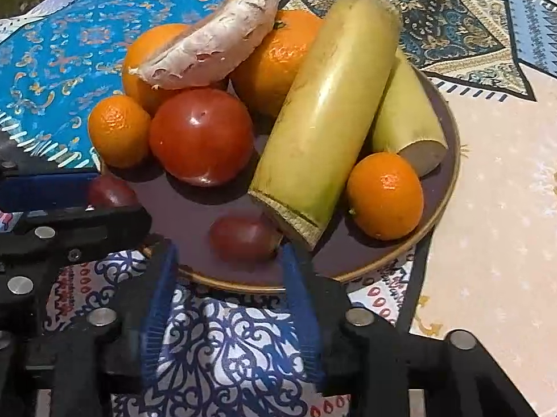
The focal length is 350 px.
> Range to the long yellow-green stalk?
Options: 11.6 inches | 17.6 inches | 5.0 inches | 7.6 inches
5.0 inches
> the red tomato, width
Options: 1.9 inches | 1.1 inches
1.9 inches
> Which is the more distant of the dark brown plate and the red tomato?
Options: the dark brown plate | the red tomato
the red tomato
